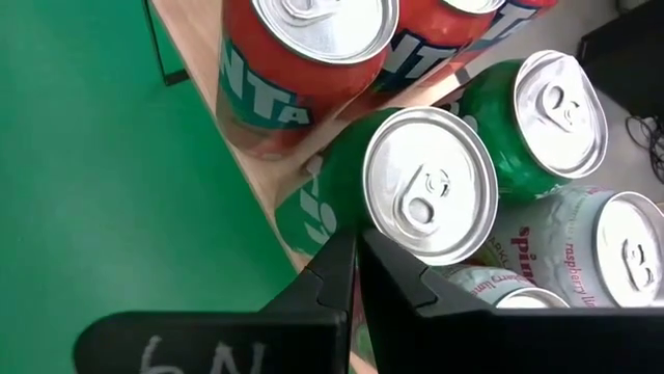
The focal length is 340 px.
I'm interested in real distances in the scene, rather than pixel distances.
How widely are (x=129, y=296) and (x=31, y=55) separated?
9.41 inches

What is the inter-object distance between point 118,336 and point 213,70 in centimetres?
21.0

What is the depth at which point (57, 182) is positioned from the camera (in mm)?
300

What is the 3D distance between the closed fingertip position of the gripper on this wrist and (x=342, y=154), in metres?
0.032

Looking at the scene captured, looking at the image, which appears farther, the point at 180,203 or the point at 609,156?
the point at 609,156

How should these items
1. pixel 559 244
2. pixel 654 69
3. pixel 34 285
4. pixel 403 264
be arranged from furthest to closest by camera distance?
pixel 654 69, pixel 34 285, pixel 559 244, pixel 403 264

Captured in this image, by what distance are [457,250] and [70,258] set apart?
0.330m

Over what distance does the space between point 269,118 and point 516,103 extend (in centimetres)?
10.1

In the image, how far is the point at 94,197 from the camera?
1.010ft

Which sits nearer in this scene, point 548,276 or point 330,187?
point 330,187

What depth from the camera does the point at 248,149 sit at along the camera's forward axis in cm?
19.9

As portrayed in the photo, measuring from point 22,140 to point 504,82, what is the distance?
379 mm

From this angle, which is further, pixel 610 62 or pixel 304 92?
pixel 610 62

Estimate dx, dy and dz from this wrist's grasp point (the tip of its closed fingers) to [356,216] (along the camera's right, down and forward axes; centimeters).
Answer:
(-0.2, -0.8, 0.1)

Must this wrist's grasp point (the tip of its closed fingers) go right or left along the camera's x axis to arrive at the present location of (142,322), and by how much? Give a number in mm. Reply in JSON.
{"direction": "left", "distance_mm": 29}

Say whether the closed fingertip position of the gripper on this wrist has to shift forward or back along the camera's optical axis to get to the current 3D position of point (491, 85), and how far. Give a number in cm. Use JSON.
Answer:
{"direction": "forward", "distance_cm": 3.3}

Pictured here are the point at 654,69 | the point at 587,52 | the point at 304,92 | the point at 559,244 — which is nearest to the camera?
the point at 304,92

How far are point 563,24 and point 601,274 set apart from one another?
229.8cm

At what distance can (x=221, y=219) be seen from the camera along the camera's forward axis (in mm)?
344

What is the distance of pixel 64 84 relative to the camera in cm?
31.3

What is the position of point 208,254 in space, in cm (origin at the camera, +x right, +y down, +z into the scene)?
(-12.1, 7.0, 33.5)

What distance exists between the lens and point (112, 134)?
12.63 inches

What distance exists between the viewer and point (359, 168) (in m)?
0.108

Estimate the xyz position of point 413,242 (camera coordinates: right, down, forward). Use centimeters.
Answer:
(2.7, 1.9, 10.8)

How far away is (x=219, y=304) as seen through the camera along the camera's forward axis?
0.331 meters

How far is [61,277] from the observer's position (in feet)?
0.954

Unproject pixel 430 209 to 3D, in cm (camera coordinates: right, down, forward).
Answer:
(3.3, 0.9, 11.2)
